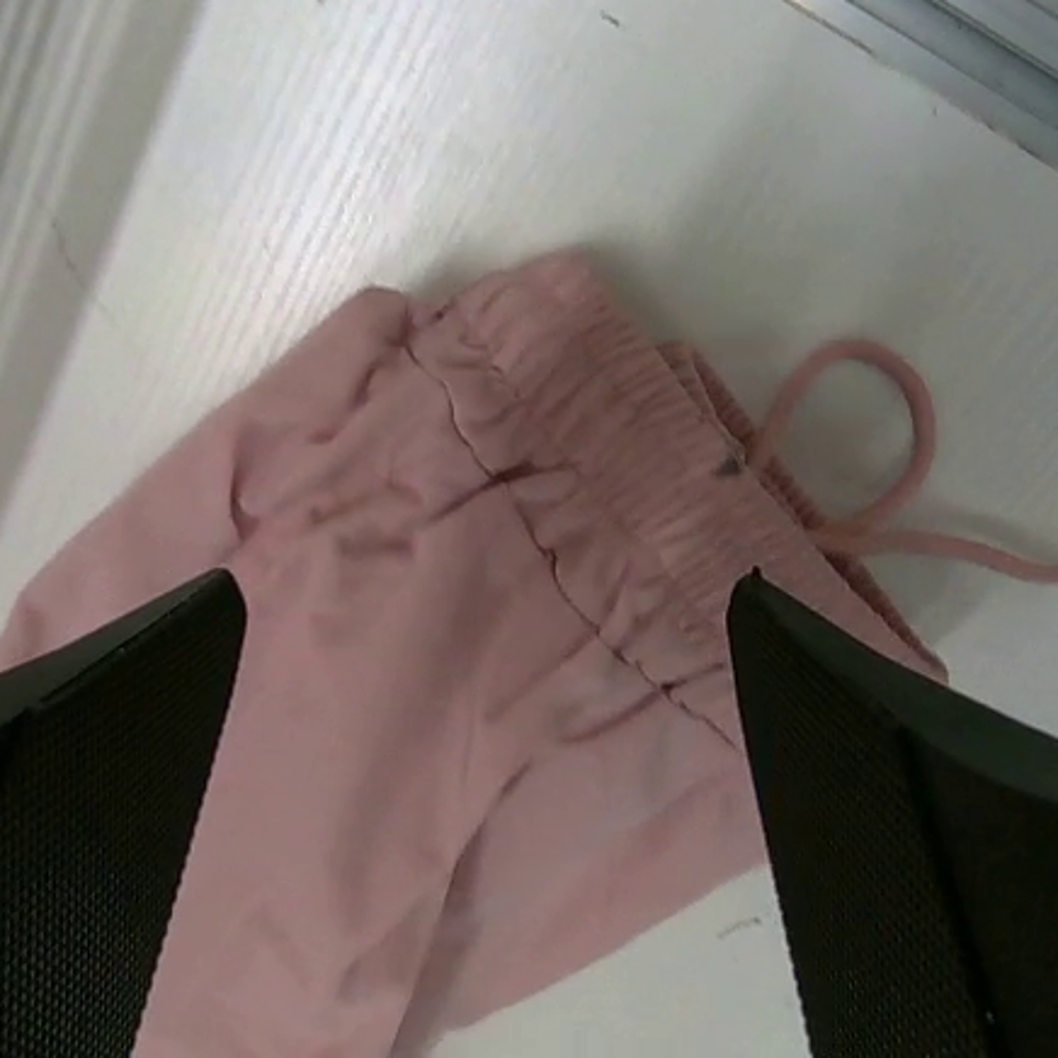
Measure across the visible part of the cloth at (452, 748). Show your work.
Physical size ≈ 19.8 cm
Edges: (202, 424), (608, 950)
Size in the image = √((608 - 202)² + (950 - 424)²) = 664 px
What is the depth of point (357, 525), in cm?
26.0
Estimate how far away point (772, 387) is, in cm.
24.5
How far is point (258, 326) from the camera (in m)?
0.259
